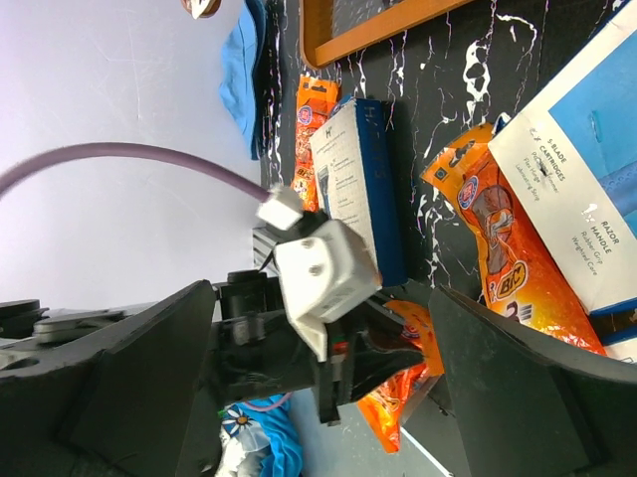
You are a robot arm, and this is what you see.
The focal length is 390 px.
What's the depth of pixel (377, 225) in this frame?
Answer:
About 37.7 cm.
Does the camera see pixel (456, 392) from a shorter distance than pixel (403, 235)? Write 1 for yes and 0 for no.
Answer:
1
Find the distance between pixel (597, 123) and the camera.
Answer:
About 17.9 cm.
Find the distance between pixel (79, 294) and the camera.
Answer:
About 74.4 cm.
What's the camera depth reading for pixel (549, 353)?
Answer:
About 8.1 cm.
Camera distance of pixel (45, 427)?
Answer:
About 6.2 cm.
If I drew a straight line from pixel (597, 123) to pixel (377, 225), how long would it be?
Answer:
About 21.5 cm.
